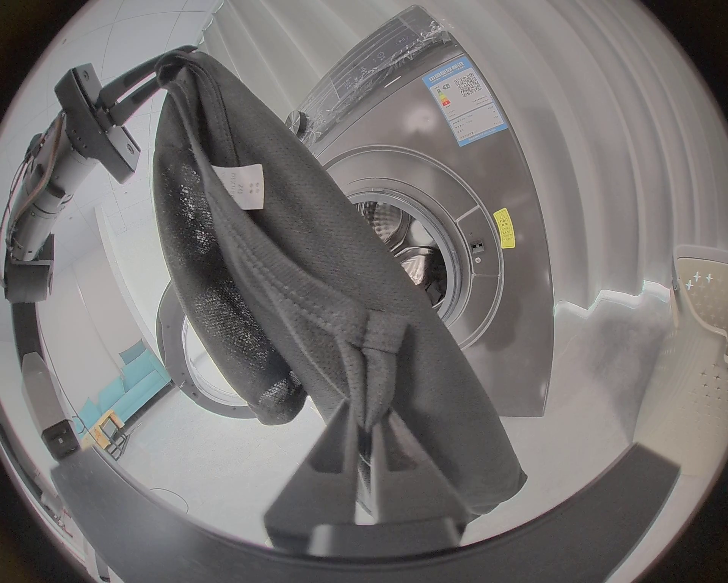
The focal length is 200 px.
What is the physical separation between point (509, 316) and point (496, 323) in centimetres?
2.6

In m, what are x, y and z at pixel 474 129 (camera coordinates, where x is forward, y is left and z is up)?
(0.179, -0.134, 0.197)

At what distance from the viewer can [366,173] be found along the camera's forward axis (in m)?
0.29

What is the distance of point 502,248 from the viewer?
0.24 meters

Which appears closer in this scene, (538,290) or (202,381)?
(538,290)

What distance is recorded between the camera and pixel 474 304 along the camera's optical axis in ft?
1.01

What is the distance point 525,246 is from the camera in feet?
0.71

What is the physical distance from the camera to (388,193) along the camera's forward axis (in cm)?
29.4

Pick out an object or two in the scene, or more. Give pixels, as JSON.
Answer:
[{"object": "garment", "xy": [303, 267]}, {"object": "white label", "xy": [239, 185]}]

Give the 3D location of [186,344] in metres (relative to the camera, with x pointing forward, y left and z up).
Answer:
(0.356, 0.419, -0.125)

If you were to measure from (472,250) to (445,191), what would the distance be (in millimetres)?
94

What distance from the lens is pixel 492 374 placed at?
0.34m

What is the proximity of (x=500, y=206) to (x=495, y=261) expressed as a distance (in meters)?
0.08

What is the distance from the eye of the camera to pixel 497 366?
329 mm

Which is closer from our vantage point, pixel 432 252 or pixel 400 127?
pixel 400 127

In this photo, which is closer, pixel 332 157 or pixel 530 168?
pixel 530 168

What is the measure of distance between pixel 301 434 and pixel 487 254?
0.84 metres

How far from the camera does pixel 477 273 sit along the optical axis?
0.917 ft
